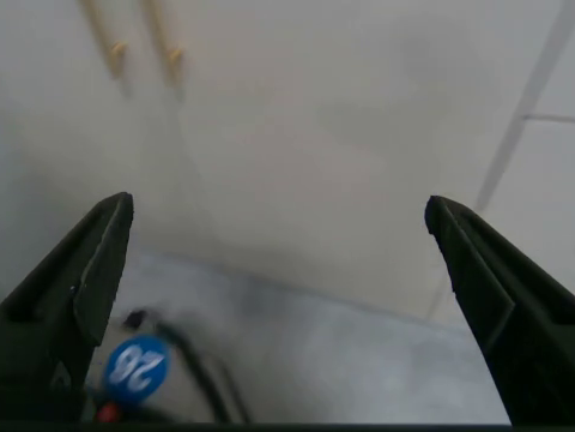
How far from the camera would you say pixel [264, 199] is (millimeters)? 592 millimetres.
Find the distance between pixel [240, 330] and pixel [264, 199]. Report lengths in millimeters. 353 millimetres.
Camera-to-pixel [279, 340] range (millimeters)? 800 millimetres.
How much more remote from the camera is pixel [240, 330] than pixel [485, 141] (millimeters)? 409 millimetres.
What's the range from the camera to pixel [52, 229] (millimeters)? 865 millimetres.
